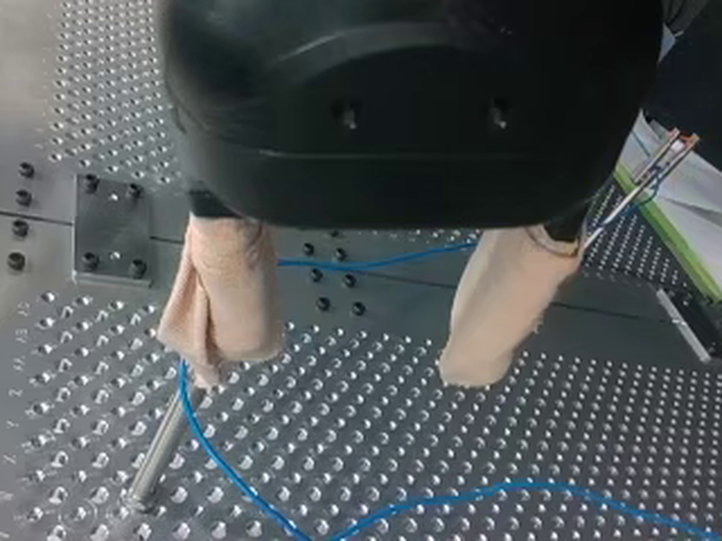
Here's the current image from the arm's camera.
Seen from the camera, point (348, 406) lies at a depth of 457 mm.
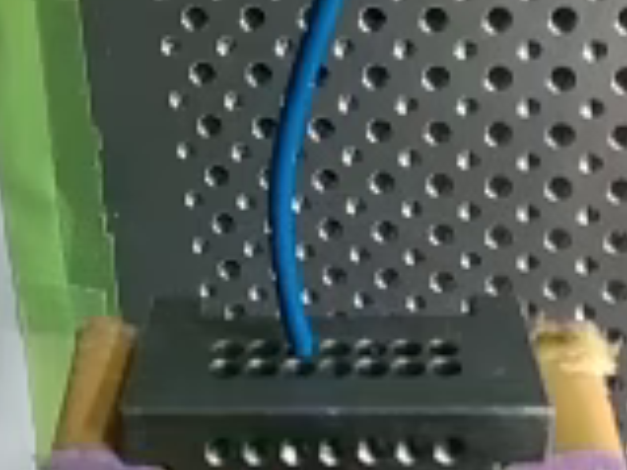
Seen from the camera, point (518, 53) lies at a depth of 373 mm.
